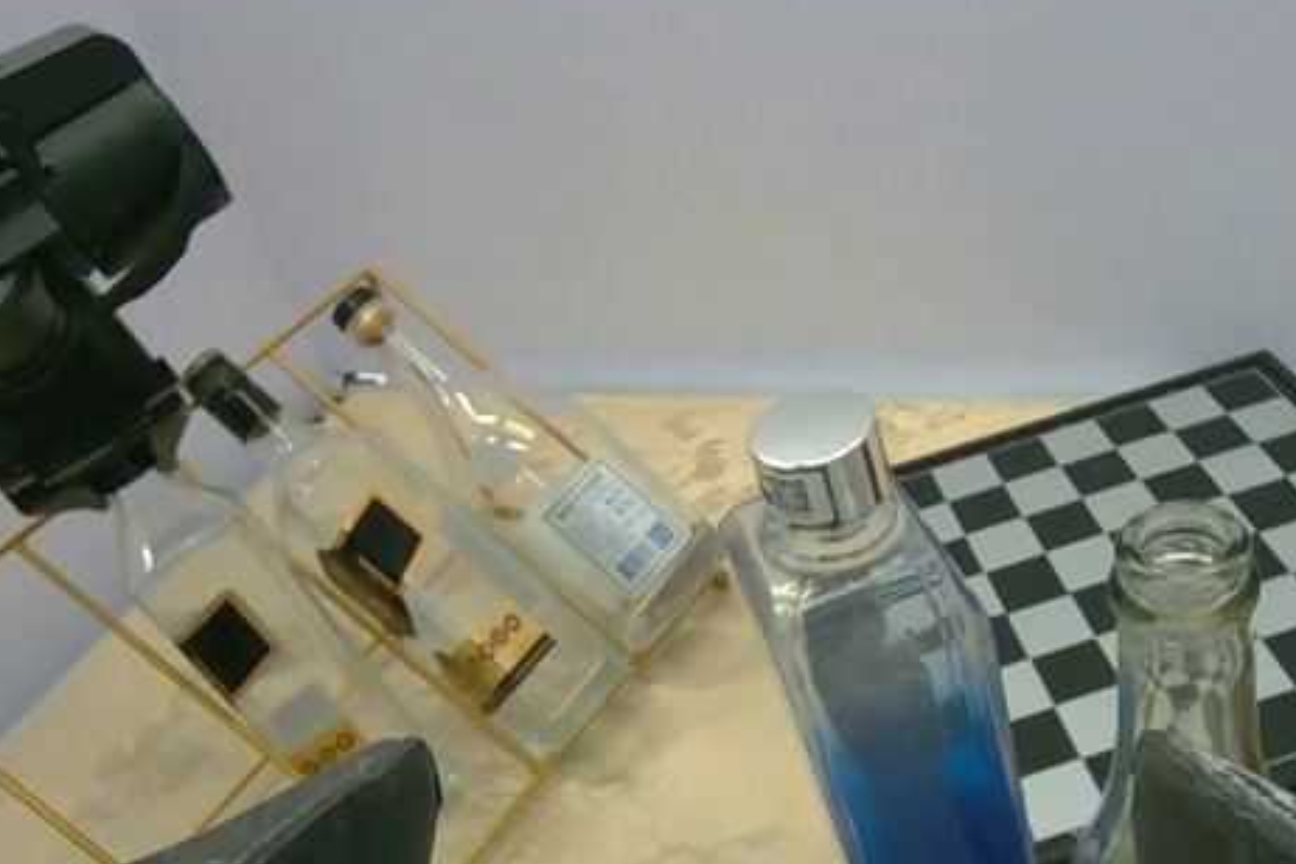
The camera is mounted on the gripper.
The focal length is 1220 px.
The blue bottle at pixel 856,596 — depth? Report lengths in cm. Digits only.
31.6
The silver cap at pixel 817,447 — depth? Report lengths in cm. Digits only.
30.4
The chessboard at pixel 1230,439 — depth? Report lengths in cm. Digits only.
71.6
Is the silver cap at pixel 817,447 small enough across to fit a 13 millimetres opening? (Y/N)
N
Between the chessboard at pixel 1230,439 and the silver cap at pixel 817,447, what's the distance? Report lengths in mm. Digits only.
488
